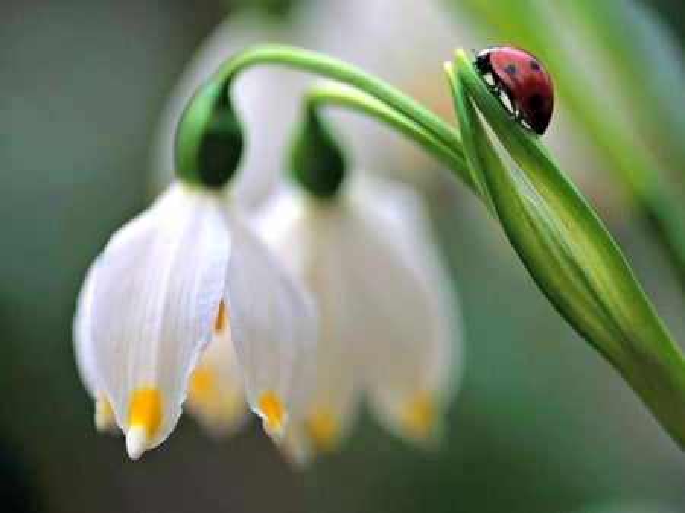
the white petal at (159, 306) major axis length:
0.018 m
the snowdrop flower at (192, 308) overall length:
0.024 m
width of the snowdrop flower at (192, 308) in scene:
0.016 m
